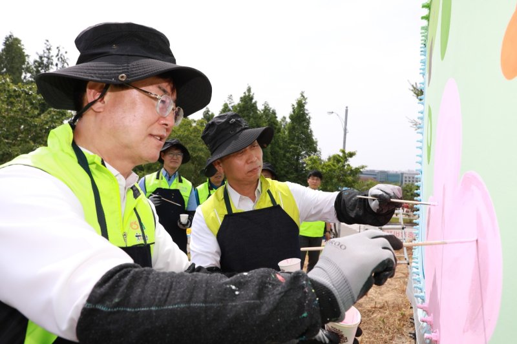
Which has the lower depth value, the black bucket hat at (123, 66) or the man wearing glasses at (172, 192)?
black bucket hat
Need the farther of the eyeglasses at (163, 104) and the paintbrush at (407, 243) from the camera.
eyeglasses
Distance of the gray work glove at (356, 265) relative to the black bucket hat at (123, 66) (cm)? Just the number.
56.9
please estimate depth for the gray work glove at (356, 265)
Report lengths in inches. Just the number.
27.5
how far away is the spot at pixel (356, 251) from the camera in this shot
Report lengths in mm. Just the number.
720
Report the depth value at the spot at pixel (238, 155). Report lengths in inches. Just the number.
57.7
